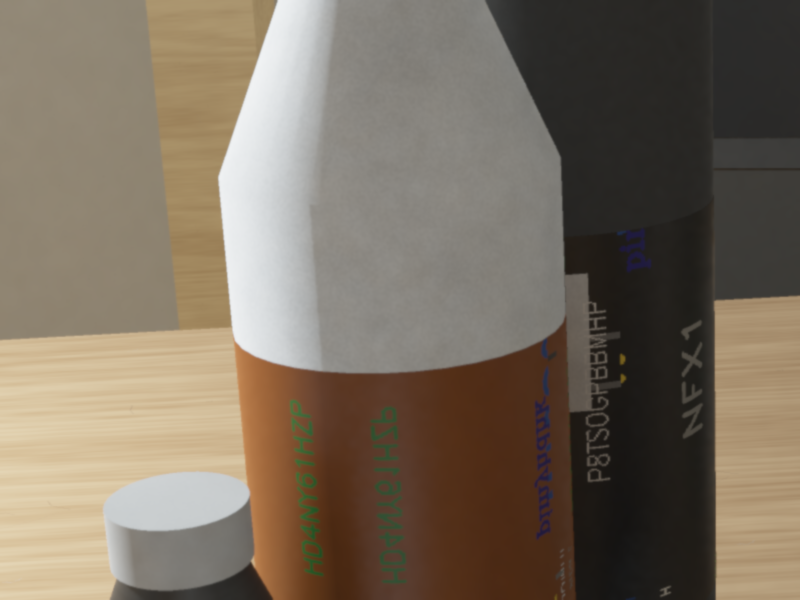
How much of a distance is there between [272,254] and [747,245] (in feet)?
4.445

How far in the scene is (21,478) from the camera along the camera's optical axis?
2.300 feet

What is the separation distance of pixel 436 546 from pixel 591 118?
0.397 ft

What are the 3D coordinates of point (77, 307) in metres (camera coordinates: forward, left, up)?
(3.065, 0.597, -0.014)

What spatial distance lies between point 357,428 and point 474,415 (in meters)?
0.025

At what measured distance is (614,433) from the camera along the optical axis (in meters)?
0.438

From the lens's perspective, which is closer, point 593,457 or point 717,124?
point 593,457

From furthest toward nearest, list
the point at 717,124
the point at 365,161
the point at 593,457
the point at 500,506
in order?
1. the point at 717,124
2. the point at 593,457
3. the point at 500,506
4. the point at 365,161

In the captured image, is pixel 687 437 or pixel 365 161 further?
pixel 687 437

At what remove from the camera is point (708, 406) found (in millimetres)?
460

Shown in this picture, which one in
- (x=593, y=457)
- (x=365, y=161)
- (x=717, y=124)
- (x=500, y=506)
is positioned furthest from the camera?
(x=717, y=124)

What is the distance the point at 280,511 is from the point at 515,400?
5.8 centimetres

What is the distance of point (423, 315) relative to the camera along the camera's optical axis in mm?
340

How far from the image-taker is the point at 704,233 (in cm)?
44.4

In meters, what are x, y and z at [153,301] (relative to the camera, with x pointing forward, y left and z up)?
(3.177, 0.473, -0.003)

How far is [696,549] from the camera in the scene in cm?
46.4

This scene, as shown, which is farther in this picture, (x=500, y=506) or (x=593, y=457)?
(x=593, y=457)

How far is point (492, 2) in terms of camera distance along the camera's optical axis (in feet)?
1.338

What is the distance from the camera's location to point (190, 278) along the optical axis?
243.9 centimetres

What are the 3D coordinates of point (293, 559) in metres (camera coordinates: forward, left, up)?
(0.367, 0.024, -0.057)

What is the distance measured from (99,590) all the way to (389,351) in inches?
11.36

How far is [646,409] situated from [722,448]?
0.258 metres

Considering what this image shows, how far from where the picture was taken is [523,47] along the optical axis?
40.9 centimetres
